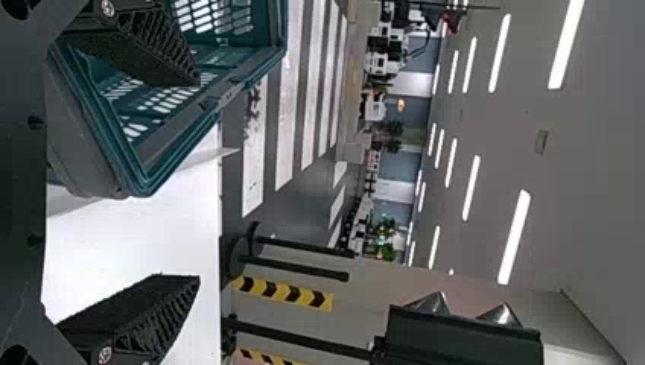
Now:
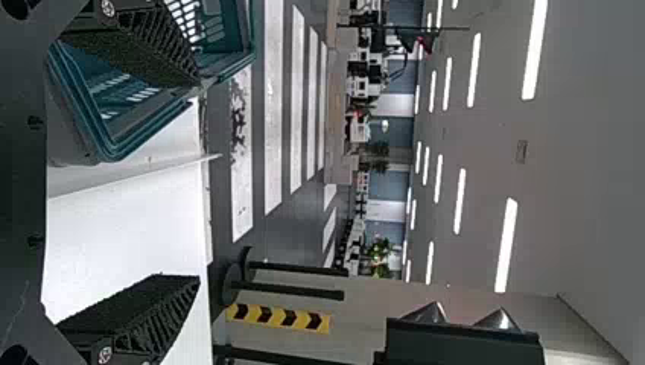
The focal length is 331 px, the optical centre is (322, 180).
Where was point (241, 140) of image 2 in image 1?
[255, 116]
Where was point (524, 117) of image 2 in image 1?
[547, 108]
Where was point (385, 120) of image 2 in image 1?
[401, 99]
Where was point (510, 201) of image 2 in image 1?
[523, 193]
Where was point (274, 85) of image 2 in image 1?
[292, 59]
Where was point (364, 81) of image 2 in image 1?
[383, 58]
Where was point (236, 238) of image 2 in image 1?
[246, 212]
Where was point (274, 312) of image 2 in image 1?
[279, 287]
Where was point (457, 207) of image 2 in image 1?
[467, 193]
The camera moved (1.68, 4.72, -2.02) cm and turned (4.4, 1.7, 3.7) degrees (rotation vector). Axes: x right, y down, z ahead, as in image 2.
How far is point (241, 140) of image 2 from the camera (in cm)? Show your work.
Match in image 1: (255, 116)
Lens distortion: small
Without the rotation = (255, 116) rotated by (-4.4, -1.7, -3.7) degrees = (242, 146)
Parallax in y = 146 − 140 = 6 px, too small to triangulate
Depth ≈ 259.8 cm
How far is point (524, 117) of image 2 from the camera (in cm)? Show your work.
Match in image 1: (547, 108)
Lens distortion: small
Without the rotation = (547, 108) rotated by (-4.4, -1.7, -3.7) degrees = (526, 122)
Parallax in y = 122 − 117 = 5 px, too small to triangulate
Depth ≈ 372.5 cm
